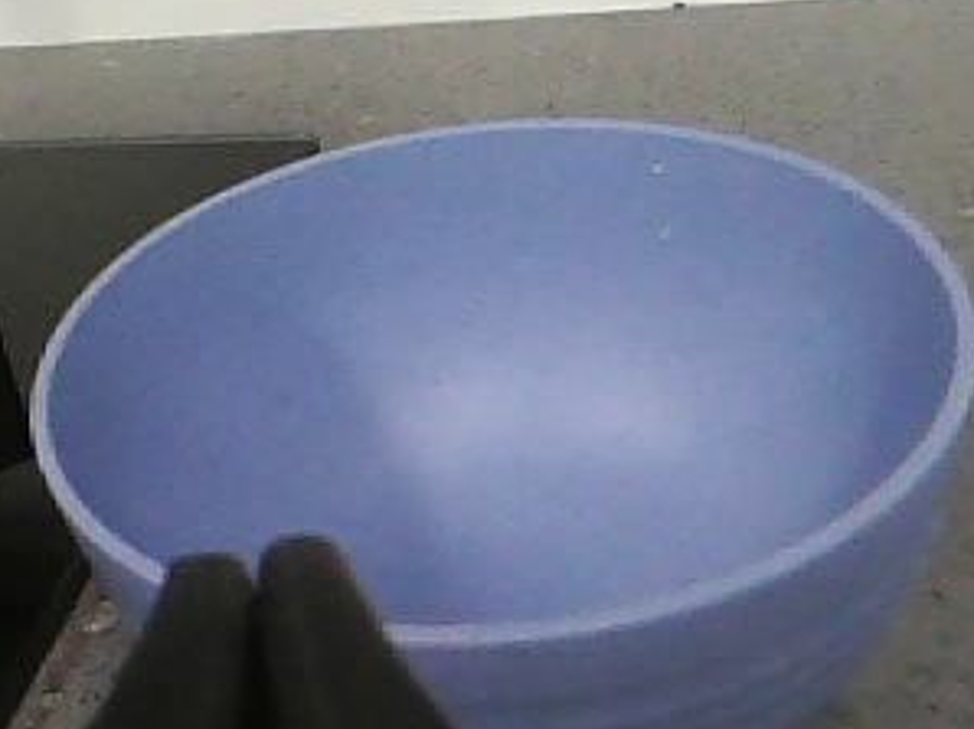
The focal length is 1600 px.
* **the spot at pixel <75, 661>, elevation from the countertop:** 0.00 m
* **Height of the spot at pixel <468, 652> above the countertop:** 0.07 m
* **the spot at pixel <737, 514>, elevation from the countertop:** 0.02 m
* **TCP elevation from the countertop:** 0.13 m
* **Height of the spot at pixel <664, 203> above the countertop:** 0.06 m
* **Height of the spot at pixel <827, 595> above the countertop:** 0.06 m
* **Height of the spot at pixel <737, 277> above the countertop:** 0.05 m
